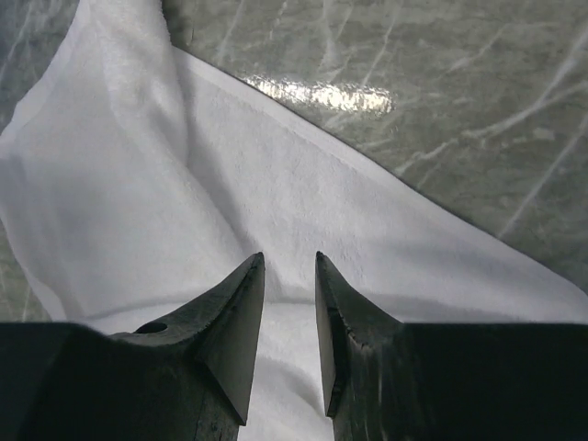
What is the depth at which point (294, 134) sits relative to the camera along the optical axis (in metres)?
0.207

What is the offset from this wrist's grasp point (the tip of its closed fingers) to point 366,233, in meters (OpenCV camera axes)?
(0.042, -0.010, 0.054)

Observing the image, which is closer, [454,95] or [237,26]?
[454,95]

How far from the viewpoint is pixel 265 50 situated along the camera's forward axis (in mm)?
203

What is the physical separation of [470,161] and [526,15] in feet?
0.215

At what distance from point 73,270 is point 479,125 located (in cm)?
32.7

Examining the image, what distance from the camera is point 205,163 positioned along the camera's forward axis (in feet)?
0.768

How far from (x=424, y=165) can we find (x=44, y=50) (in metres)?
0.285

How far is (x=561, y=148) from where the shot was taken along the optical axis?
0.161 m

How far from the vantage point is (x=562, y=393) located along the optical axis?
0.030 meters

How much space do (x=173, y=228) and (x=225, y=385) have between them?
19.5cm

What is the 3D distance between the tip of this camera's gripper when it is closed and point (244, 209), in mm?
89

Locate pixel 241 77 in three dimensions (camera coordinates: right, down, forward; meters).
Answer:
(-0.035, -0.083, 0.212)

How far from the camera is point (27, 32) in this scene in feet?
0.883

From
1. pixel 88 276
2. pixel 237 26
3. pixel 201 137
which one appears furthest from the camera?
pixel 88 276

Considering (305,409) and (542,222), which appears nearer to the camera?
(542,222)

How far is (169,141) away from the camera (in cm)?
23.2

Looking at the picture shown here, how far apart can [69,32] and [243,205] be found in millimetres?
180

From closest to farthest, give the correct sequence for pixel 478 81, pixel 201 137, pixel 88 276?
pixel 478 81 → pixel 201 137 → pixel 88 276

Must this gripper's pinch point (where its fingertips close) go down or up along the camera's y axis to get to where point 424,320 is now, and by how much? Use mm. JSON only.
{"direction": "down", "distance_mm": 38}

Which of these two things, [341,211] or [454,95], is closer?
[454,95]

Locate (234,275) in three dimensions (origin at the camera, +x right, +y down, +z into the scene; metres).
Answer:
(-0.022, 0.019, 0.119)

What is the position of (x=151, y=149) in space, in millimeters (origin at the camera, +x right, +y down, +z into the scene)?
(-98, -45, 235)

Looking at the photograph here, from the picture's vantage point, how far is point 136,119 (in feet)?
0.746

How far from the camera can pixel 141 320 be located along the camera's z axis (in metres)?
0.286

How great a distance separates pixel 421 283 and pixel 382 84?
0.354 ft

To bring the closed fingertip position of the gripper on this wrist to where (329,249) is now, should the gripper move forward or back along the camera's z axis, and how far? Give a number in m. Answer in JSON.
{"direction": "forward", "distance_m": 0.065}
